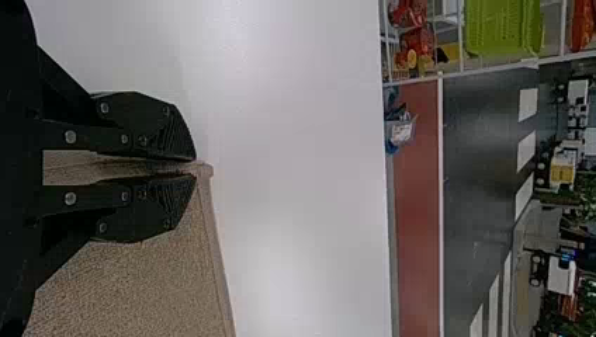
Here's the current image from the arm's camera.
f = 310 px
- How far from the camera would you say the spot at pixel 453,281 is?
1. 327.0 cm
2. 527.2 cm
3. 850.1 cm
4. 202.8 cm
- 1
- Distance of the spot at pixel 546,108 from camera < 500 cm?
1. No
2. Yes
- 1
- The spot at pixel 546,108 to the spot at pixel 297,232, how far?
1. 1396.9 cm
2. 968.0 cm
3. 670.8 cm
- 2
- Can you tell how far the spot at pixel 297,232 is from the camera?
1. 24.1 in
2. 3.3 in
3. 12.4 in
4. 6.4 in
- 3
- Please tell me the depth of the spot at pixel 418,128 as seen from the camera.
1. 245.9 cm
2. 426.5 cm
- 1
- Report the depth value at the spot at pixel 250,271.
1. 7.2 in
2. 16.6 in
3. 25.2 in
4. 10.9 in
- 4
